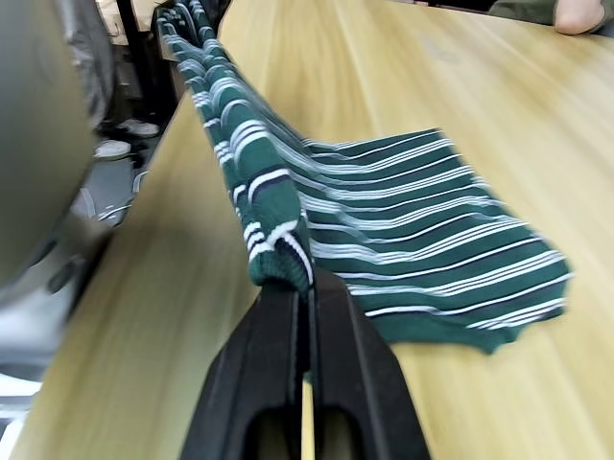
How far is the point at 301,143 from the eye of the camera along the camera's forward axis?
0.297 metres

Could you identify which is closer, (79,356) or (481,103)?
(79,356)

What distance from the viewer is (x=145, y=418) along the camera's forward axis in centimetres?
15.0

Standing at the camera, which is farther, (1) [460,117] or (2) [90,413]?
(1) [460,117]

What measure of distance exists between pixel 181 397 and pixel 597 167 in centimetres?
46.5

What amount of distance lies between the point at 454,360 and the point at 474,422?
1.26 inches

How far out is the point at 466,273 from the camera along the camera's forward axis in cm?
19.8

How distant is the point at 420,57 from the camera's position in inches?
19.31

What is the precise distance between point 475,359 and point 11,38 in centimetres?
27.5

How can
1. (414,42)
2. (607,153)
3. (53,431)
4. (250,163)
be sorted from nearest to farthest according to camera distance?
1. (250,163)
2. (53,431)
3. (607,153)
4. (414,42)

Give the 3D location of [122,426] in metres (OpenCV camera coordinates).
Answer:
(-0.093, 0.091, 0.147)

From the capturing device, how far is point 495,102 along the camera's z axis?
0.407 metres

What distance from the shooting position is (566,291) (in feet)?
0.687

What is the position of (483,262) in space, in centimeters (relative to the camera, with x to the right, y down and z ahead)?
(12.5, 1.0, 20.7)

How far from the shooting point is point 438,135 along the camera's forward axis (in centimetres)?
31.8

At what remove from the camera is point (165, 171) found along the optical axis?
0.274 meters

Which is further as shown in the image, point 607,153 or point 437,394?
point 607,153

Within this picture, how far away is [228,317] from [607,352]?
247 millimetres

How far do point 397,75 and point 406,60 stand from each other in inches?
2.61

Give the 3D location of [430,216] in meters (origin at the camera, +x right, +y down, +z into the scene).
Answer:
(0.102, -0.026, 0.239)

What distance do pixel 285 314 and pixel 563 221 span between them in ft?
1.006

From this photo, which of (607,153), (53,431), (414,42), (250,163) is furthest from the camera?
(414,42)

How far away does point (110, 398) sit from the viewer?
0.509 feet
